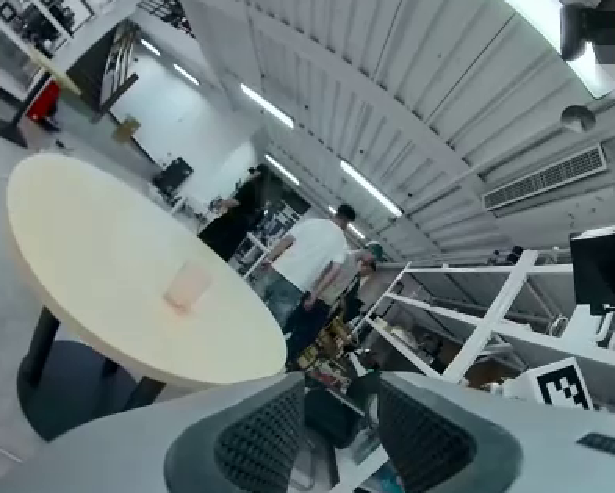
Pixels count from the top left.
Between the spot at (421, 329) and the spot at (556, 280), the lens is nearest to the spot at (556, 280).
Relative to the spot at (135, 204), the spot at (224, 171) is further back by 4.39 meters.
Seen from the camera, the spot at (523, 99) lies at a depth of 1.20 meters.
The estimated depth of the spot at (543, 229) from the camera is 1.59 meters.
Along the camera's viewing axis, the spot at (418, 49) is 1.60 meters out.
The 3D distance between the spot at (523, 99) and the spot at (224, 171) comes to 5.42 meters.
